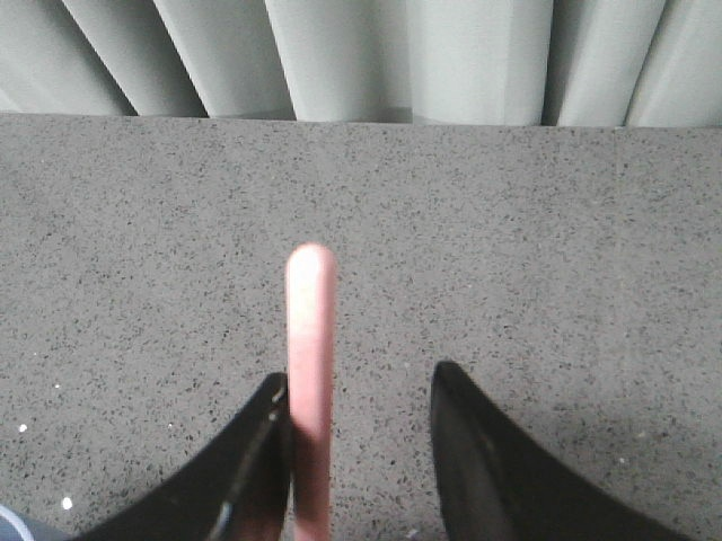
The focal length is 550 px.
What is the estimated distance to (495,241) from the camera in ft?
1.122

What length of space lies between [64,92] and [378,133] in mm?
273

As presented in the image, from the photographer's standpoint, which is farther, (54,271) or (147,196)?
(147,196)

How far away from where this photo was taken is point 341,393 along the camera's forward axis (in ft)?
0.985

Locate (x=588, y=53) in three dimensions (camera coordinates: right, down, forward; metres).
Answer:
(0.143, -0.126, 0.347)

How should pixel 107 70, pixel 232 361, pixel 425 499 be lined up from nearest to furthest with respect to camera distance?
1. pixel 425 499
2. pixel 232 361
3. pixel 107 70

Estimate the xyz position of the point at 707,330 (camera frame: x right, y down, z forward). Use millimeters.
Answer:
(181, 38, 289)

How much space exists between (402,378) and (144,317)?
0.551 feet

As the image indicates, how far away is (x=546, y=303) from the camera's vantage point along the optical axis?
1.025ft

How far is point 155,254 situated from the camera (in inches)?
14.98

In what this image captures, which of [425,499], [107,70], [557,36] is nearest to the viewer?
[425,499]

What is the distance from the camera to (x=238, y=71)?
446 millimetres

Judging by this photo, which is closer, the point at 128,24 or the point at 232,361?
the point at 232,361

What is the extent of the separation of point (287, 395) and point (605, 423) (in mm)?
223

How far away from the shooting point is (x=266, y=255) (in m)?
0.364

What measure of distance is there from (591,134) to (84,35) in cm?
39.0

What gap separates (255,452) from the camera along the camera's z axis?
81 mm

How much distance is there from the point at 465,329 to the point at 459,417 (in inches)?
8.91

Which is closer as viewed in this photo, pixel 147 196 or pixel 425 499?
pixel 425 499

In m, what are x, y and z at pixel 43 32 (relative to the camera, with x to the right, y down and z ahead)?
(-0.241, -0.173, 0.429)

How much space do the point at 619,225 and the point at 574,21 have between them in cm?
12.8

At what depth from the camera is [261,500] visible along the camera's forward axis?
0.080m

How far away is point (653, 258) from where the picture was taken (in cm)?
31.8
